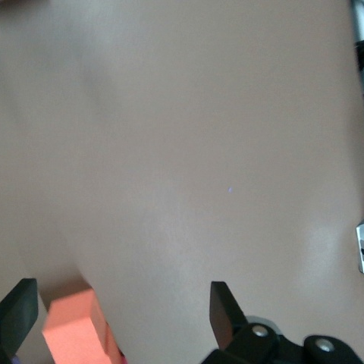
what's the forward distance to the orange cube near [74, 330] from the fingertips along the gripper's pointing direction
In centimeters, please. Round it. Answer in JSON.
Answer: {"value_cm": 17}
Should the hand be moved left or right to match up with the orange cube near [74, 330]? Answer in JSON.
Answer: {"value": "left"}
